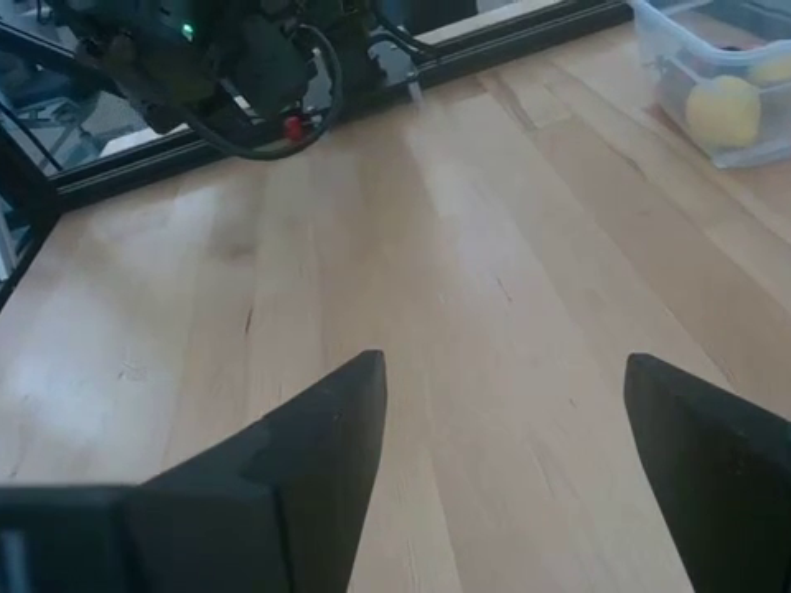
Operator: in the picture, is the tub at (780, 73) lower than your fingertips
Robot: No.
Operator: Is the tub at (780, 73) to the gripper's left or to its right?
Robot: Right.
